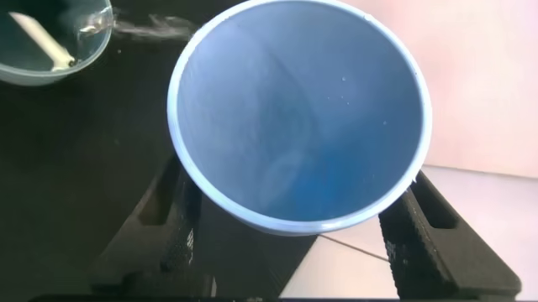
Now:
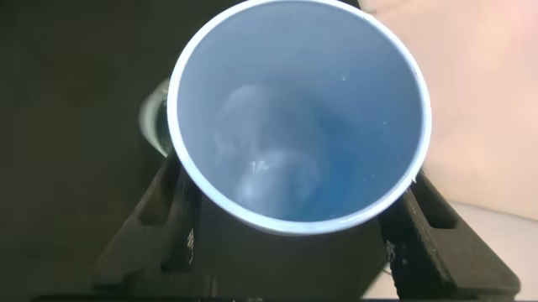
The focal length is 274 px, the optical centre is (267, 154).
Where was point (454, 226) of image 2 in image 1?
on the gripper
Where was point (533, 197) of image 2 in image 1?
[450, 142]
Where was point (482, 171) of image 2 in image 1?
hidden
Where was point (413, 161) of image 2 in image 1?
on the gripper
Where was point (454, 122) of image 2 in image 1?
hidden
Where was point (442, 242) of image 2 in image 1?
on the gripper
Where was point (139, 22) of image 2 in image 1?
out of view
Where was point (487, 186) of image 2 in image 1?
hidden
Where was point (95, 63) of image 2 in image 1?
out of view
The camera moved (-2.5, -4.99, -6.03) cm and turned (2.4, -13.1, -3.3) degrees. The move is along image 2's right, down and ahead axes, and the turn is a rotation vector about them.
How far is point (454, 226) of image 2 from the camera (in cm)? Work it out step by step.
In image 1: it moves with the camera, so can't triangulate
Estimated depth ≈ 7.6 cm
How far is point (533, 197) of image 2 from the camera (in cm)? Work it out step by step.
In image 1: (450, 142)
Lens distortion: small
Without the rotation = (450, 142) rotated by (-2.4, 13.1, 3.3) degrees = (559, 167)
Parallax in y = 167 - 197 = -30 px
Pixels from centre = 167 - 154 = 13 px
Depth = (focal length × move down - pixels from centre × move ahead) / parallax = (274 × (-4.99) - 13 × (-6.03)) / (-30) = (-1367.26 - (-78.39)) / (-30) = -1288.87 / (-30) = 43.0 cm
